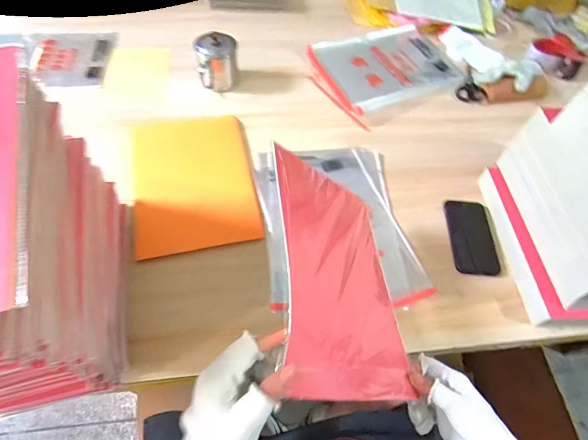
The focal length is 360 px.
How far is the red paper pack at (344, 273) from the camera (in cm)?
44.9
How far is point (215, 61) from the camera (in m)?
0.77
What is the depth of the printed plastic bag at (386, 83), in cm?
91.6
